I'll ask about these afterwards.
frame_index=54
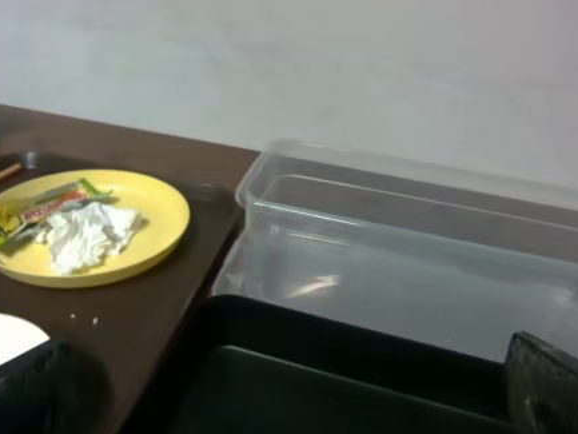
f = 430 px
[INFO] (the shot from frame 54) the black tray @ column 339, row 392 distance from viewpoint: 28.5 centimeters
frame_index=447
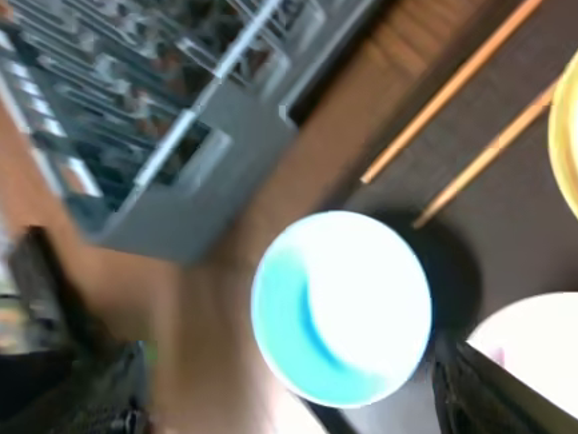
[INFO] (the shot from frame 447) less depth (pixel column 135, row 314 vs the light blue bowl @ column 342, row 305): the light blue bowl @ column 342, row 305
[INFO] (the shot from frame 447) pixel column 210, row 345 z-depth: 37.6 centimeters
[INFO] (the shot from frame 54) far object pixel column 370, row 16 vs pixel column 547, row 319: pixel column 370, row 16
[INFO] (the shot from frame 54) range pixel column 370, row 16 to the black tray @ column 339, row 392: 42.7 centimeters
